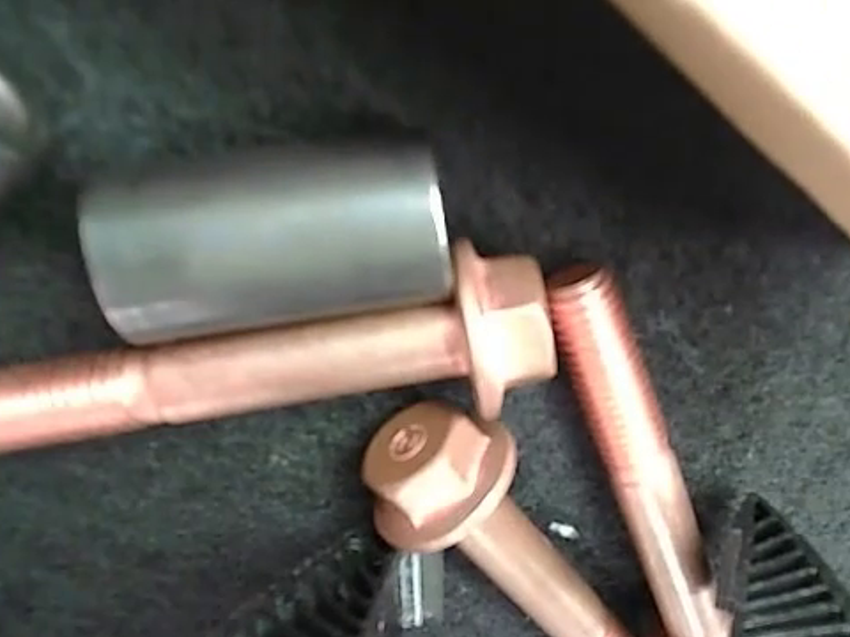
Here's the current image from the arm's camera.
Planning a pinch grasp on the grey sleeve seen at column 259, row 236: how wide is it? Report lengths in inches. My estimate is 0.8 in.
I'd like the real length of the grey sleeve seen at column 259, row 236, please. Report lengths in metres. I'd guess 0.039 m.
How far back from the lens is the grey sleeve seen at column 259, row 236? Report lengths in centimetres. Its depth is about 8.9 cm.
